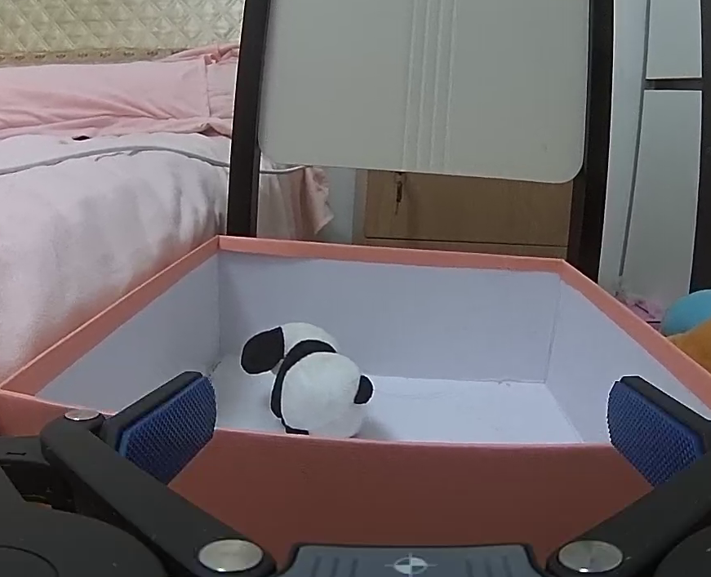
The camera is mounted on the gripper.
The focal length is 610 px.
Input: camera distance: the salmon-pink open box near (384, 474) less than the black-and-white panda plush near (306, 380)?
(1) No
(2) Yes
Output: (2)
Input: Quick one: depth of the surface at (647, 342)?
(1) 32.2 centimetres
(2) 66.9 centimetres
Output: (1)
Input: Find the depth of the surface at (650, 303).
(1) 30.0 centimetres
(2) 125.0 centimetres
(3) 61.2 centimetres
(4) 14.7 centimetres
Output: (2)
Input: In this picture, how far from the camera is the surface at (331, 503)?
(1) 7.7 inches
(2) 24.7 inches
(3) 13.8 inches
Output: (1)
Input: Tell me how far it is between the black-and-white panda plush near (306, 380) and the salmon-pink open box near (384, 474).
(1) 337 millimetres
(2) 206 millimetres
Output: (2)
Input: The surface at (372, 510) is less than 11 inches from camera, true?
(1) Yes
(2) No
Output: (1)
